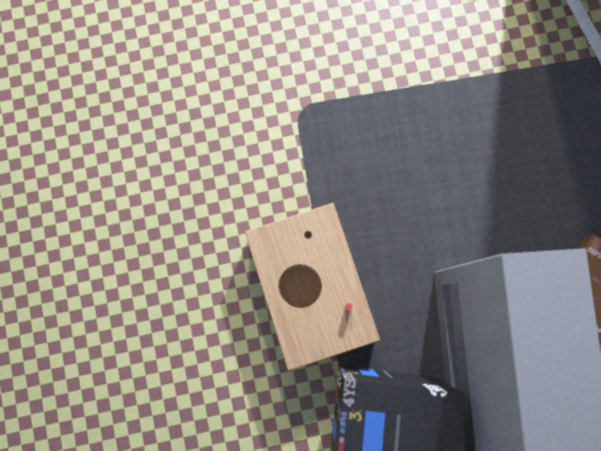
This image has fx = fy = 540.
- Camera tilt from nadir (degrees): 8 degrees
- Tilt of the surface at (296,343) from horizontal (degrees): 0 degrees
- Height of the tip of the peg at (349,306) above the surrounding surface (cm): 1 cm
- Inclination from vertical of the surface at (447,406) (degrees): 90 degrees
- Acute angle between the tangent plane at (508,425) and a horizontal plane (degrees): 90 degrees
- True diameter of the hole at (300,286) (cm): 3 cm
